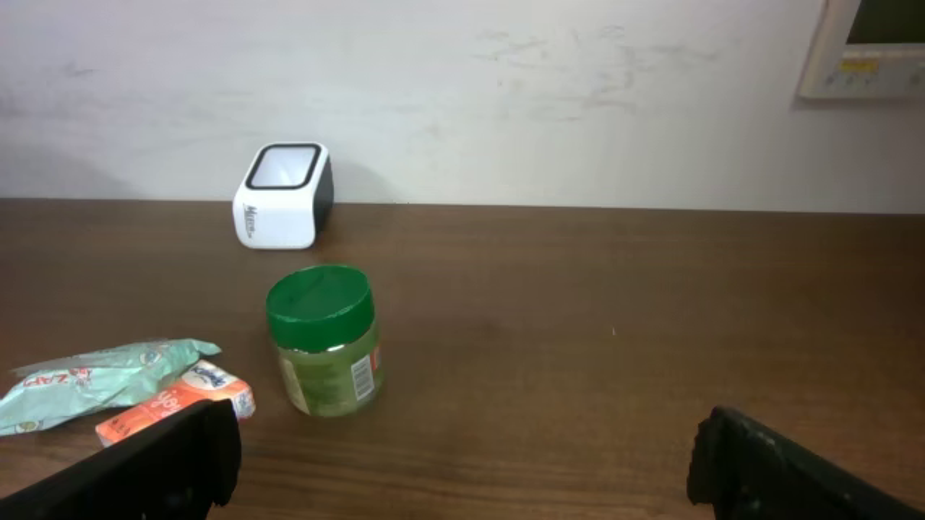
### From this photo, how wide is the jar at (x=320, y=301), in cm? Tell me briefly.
It measures about 6.3cm.

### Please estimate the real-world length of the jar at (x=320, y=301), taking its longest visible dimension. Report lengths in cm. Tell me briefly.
close to 9.9cm

